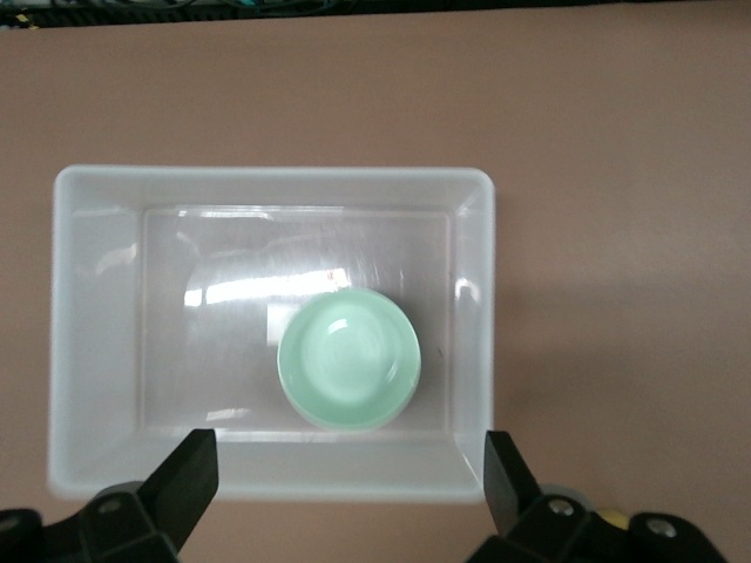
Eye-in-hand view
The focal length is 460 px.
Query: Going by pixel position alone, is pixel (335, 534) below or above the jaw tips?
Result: Below.
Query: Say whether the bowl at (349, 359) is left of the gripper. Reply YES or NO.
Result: YES.
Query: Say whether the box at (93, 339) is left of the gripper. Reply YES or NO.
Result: YES.
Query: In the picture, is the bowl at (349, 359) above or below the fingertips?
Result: Above.
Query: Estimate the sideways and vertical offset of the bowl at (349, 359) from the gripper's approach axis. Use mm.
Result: Left 19 mm, then down 30 mm.
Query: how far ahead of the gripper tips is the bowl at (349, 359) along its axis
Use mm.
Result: Approximately 263 mm.
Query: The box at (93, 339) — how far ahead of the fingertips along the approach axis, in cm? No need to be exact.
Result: Approximately 20 cm.
